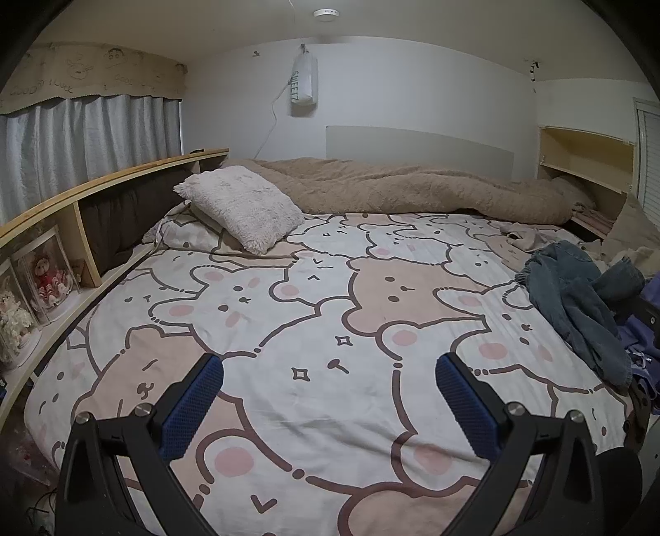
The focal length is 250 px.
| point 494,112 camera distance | 98.9 cm |
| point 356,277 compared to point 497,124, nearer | point 356,277 |
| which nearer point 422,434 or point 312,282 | point 422,434 |
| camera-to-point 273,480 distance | 20.9 cm |
